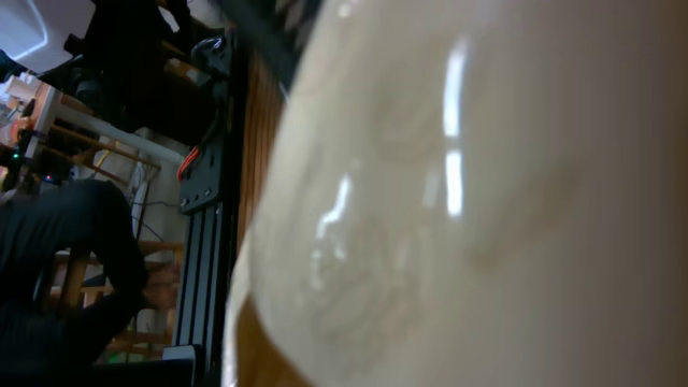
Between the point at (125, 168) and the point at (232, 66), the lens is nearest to the point at (232, 66).
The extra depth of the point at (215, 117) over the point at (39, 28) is 131mm.
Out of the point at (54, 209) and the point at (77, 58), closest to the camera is the point at (77, 58).
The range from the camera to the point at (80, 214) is 1147mm.
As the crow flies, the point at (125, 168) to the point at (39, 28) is 3011mm.
